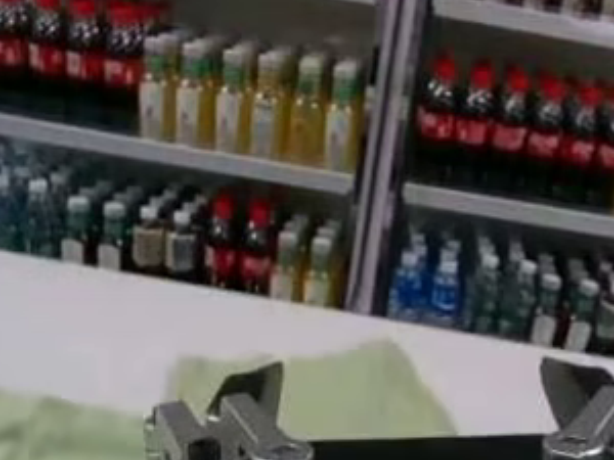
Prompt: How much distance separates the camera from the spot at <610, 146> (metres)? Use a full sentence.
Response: The distance from the camera to the spot at <610, 146> is 1.245m.

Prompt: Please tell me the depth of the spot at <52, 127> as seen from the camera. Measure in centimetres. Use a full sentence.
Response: The spot at <52, 127> has a depth from the camera of 137.8cm.

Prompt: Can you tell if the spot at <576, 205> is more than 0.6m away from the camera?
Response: Yes.

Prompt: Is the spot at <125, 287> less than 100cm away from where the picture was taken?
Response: Yes.

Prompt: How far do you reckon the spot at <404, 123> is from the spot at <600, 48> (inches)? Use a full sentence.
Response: A straight line from the spot at <404, 123> to the spot at <600, 48> would be 23.1in long.

